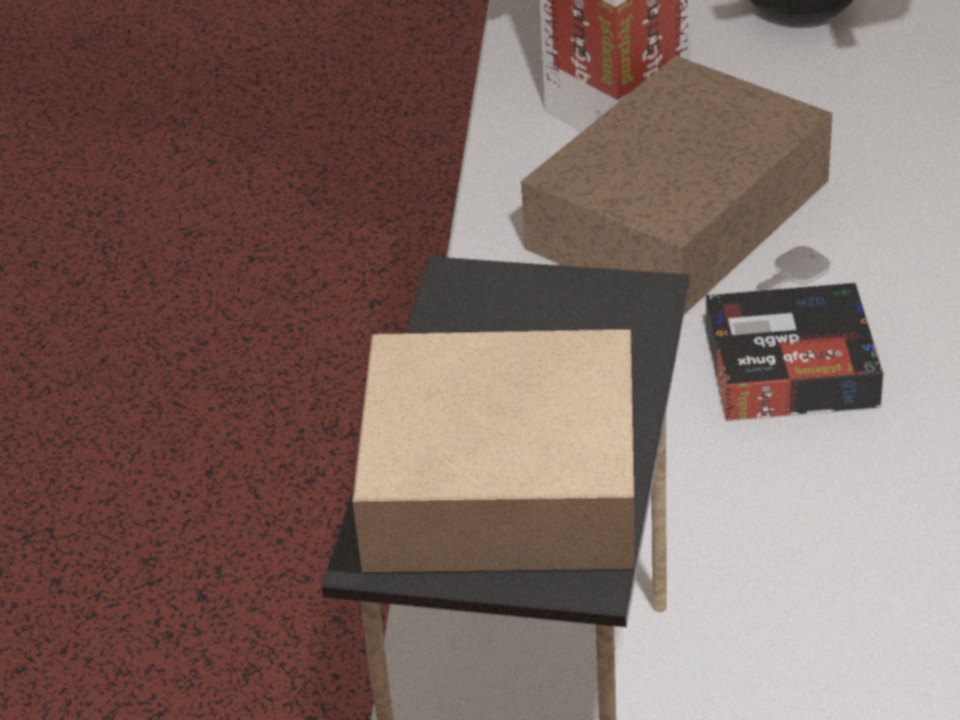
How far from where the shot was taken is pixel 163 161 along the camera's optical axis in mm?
2445

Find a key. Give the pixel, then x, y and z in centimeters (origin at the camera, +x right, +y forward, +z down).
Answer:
(797, 268), at (18.2, 126.1, -5.2)

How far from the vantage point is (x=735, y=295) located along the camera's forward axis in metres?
1.211

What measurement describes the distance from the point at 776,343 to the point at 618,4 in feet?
0.803

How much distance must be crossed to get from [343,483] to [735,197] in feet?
2.851

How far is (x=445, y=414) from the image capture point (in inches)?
33.17

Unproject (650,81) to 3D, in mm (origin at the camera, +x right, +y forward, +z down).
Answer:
(103, 1330, -168)

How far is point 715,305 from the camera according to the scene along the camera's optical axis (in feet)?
3.956

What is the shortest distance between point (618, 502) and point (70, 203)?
66.14 inches

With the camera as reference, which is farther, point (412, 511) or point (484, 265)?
point (484, 265)

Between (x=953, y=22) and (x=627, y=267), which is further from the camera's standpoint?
(x=953, y=22)

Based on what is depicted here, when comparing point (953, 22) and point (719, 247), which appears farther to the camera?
point (953, 22)

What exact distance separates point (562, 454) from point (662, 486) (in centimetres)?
20.3

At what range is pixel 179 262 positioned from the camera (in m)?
2.305

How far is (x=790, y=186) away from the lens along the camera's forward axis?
1.287 m

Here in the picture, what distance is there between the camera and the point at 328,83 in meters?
2.545

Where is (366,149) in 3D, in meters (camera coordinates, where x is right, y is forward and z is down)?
(-0.126, 2.440, -0.233)

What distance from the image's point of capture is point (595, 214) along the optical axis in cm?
123.6
